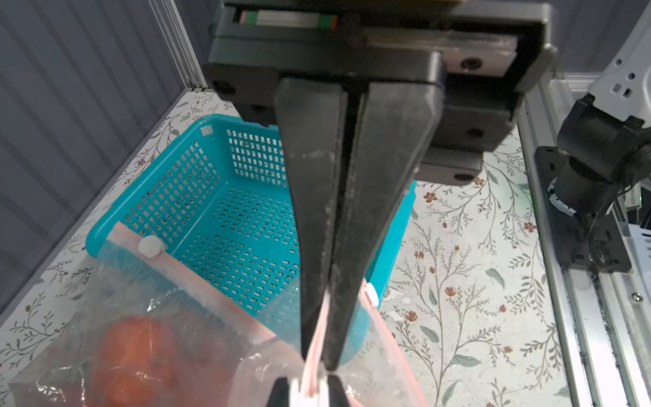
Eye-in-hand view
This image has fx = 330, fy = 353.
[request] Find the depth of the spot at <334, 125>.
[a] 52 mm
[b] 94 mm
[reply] [b] 94 mm
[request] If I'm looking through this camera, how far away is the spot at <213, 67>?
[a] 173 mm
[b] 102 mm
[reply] [b] 102 mm
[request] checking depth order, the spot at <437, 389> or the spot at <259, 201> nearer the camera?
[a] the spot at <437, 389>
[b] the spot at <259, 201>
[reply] [a] the spot at <437, 389>
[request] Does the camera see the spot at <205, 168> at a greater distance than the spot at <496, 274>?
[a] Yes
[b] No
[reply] [a] Yes
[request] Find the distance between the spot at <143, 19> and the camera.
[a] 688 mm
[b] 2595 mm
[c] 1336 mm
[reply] [a] 688 mm
